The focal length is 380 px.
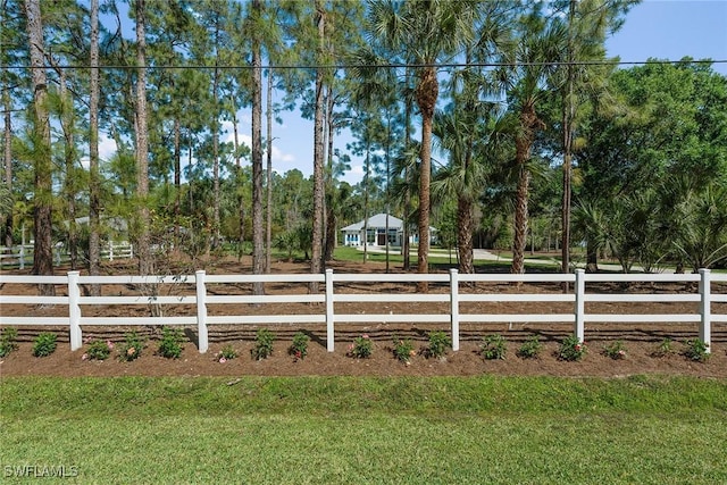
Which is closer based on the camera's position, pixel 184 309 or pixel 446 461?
pixel 446 461

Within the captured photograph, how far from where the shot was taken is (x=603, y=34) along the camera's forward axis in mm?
10336

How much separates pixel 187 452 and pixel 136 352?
2.83 metres

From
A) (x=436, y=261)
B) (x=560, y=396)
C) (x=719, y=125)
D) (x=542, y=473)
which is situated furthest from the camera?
(x=436, y=261)

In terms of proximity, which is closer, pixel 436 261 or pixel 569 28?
pixel 569 28

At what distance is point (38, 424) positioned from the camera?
4070mm

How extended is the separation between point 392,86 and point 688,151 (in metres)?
12.6

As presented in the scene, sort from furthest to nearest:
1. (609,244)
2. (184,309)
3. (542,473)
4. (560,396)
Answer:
(609,244) > (184,309) > (560,396) > (542,473)

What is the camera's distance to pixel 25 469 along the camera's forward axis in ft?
10.5

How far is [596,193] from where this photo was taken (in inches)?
676

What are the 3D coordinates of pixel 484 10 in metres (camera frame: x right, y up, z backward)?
(3.25, 6.23, -10.26)

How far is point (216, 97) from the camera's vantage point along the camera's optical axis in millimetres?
21906

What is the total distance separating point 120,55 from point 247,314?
1058 centimetres

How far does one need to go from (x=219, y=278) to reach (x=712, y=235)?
448 inches

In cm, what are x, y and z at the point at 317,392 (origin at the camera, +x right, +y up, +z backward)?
(-57, -186, -473)

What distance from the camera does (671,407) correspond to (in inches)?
174

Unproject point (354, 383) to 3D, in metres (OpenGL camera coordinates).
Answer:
(-0.11, -1.81, -4.90)

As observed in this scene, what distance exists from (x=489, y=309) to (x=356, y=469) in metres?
6.02

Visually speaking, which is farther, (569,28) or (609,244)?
(609,244)

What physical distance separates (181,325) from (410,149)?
9340mm

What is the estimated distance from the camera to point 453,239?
2017 centimetres

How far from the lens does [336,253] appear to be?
37188 mm

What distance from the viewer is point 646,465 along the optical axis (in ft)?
10.6
